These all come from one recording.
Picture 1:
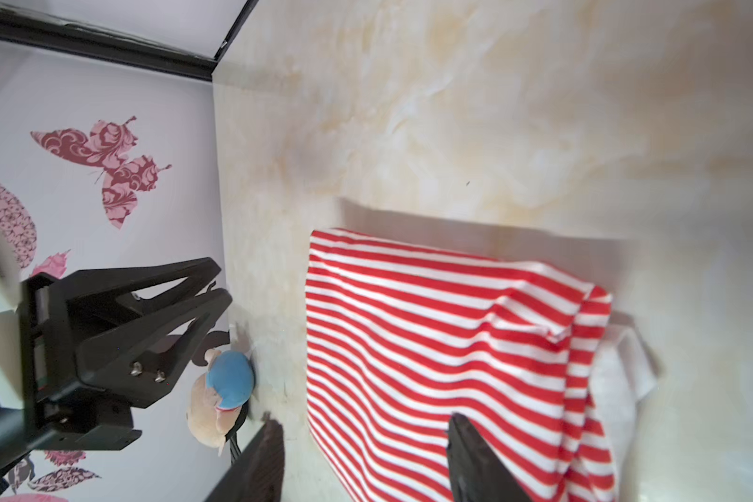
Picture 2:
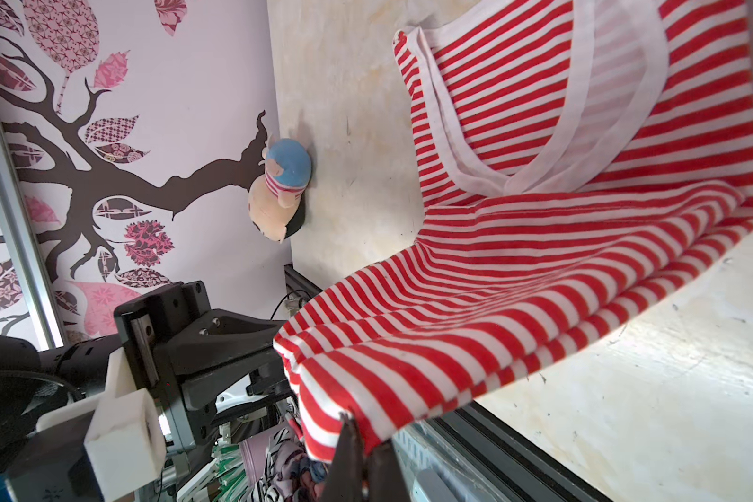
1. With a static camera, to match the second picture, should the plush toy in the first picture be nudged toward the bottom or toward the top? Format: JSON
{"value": "toward the top"}
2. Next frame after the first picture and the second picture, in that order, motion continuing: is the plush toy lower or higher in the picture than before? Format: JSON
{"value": "higher"}
